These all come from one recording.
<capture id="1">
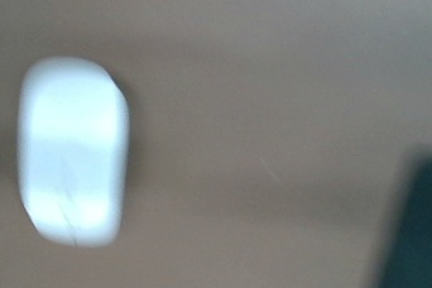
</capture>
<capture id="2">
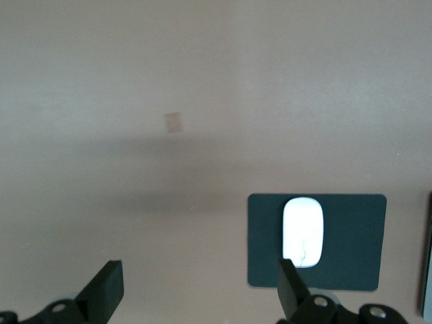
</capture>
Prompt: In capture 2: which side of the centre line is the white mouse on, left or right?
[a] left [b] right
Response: b

